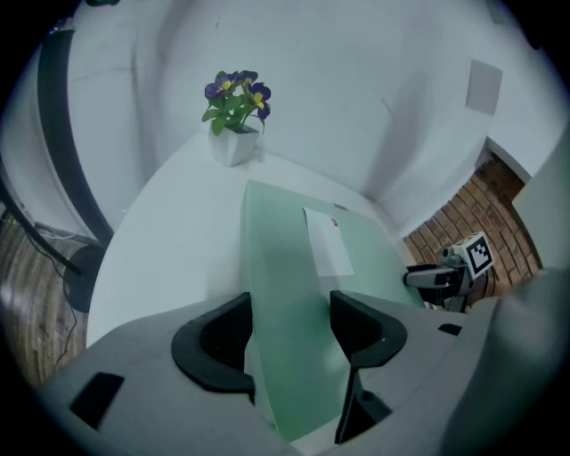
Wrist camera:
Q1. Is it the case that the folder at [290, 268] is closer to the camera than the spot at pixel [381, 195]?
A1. Yes.

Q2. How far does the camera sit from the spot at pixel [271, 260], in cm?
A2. About 9.9 cm from the camera.

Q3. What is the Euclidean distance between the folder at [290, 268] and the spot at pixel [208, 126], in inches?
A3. Straight line: 14.5 in.

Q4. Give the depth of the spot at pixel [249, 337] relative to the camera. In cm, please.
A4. Around 6.9 cm.

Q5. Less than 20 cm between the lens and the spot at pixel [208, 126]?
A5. No.

